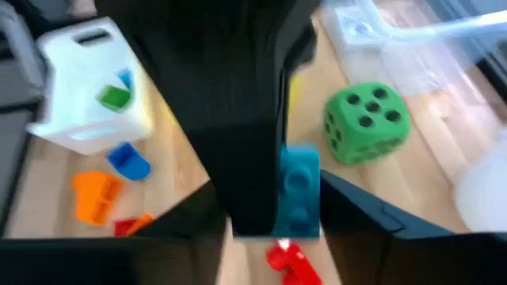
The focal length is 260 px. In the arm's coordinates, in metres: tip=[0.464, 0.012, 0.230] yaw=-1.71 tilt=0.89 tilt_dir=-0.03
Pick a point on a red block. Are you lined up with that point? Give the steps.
Red block: at (287, 260)
Going straight down, the gripper lands at: (277, 184)
Offset right in the image ~ -0.002 m
Offset up in the image ~ -0.010 m
Image right, in the arm's axes = (cos(yaw), sin(yaw)) = (cos(-1.71), sin(-1.71)) = (-0.139, -0.990)
Image up, in the arm's axes = (-sin(yaw), cos(yaw)) = (0.990, -0.139)
Move = offset right * image right + offset up * image up = -0.002 * (-0.139, -0.990) + (-0.010) * (0.990, -0.139) = (-0.010, 0.003) m
Goal = tip + move = (0.464, 0.012) + (-0.010, 0.003) = (0.454, 0.015) m
Distance to move = sqrt((-0.010)**2 + 0.003**2) = 0.010 m
Lined up (within 0.02 m)? 0.010 < 0.02, so yes
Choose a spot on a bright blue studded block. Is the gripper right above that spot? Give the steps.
Bright blue studded block: at (131, 165)
Going straight down, the gripper lands at: (277, 184)
Offset right in the image ~ -0.187 m
Offset up in the image ~ 0.097 m
Image right, in the arm's axes = (cos(yaw), sin(yaw)) = (cos(-1.71), sin(-1.71)) = (-0.139, -0.990)
Image up, in the arm's axes = (-sin(yaw), cos(yaw)) = (0.990, -0.139)
Move = offset right * image right + offset up * image up = -0.187 * (-0.139, -0.990) + 0.097 * (0.990, -0.139) = (0.122, 0.172) m
Goal = tip + move = (0.464, 0.012) + (0.122, 0.172) = (0.586, 0.184) m
Distance to move = sqrt(0.122**2 + 0.172**2) = 0.211 m
Lined up (within 0.02 m)? 0.211 >= 0.02, so no
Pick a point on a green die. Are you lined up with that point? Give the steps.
Green die: at (367, 119)
Going straight down, the gripper lands at: (277, 184)
Offset right in the image ~ 0.099 m
Offset up in the image ~ 0.130 m
Image right, in the arm's axes = (cos(yaw), sin(yaw)) = (cos(-1.71), sin(-1.71)) = (-0.139, -0.990)
Image up, in the arm's axes = (-sin(yaw), cos(yaw)) = (0.990, -0.139)
Move = offset right * image right + offset up * image up = 0.099 * (-0.139, -0.990) + 0.130 * (0.990, -0.139) = (0.115, -0.116) m
Goal = tip + move = (0.464, 0.012) + (0.115, -0.116) = (0.579, -0.104) m
Distance to move = sqrt(0.115**2 + (-0.116)**2) = 0.163 m
Lined up (within 0.02 m)? 0.163 >= 0.02, so no
